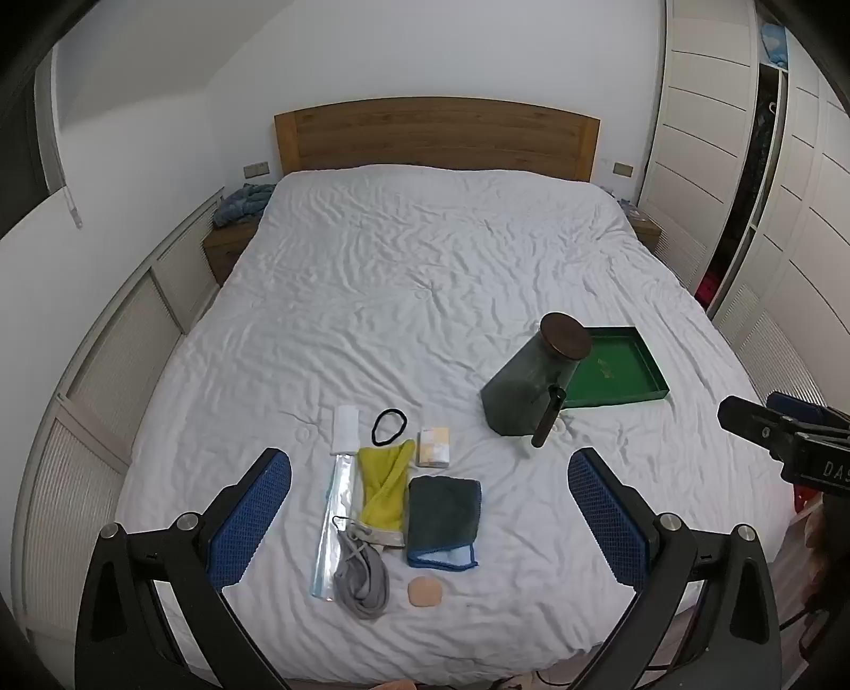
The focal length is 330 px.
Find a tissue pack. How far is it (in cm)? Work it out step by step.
Position in the image: (434, 447)
Edges: (416, 447), (449, 447)
Span in pixels = 449 - 416 = 33 px
Actual span ≈ 5.6 cm
Distance from the camera = focal length × actual span / span in pixels = 330 × 5.6 / 33 = 56.0 cm
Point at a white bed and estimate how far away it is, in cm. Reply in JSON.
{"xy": [425, 266], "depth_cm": 91.8}
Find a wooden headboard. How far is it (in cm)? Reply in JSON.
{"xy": [436, 138], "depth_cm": 141.7}
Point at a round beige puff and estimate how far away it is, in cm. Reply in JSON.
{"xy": [423, 591], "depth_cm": 38.4}
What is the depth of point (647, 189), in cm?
151.2
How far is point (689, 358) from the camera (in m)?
0.680
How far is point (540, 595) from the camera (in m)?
0.369
